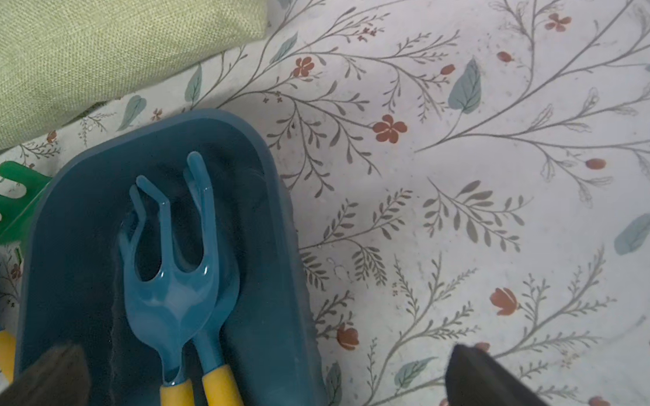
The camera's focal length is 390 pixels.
From the viewpoint, the spot at pixel (2, 275) is farther than the storage box located at (68, 268) by approximately 68 mm.
As the crow flies, the spot at pixel (70, 118) to the spot at pixel (507, 251) is 303 mm.
From the storage box located at (68, 268) to the spot at pixel (437, 80) it is 259 mm.
